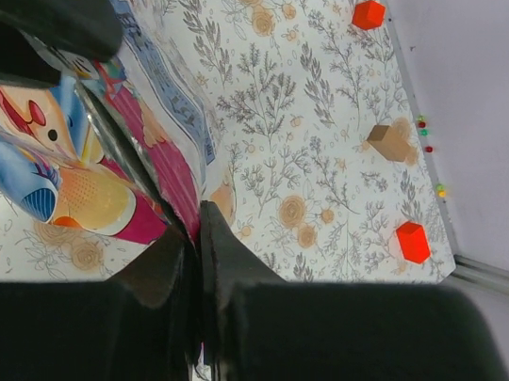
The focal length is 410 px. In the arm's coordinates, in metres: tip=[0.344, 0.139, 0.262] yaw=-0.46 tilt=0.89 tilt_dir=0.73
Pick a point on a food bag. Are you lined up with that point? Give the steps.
Food bag: at (23, 132)
Where the gripper would land if lowered straight down: (88, 162)
Offset right in the picture ≈ -0.058 m
Offset up in the picture ≈ 0.029 m
Picture right, in the arm's axes = (cos(yaw), sin(yaw)) = (cos(-0.46), sin(-0.46)) = (0.896, -0.444)
Picture up, in the arm's axes = (-sin(yaw), cos(yaw)) = (0.444, 0.896)
Move = offset right · picture right + offset up · picture up = -0.058 · (0.896, -0.444) + 0.029 · (0.444, 0.896) = (-0.039, 0.052) m
Goal = tip + move = (0.344, 0.139) + (-0.039, 0.052) = (0.305, 0.191) m
Distance to move = √((-0.039)² + 0.052²) = 0.065 m
Lined up (within 0.02 m)? 0.065 ≥ 0.02, so no
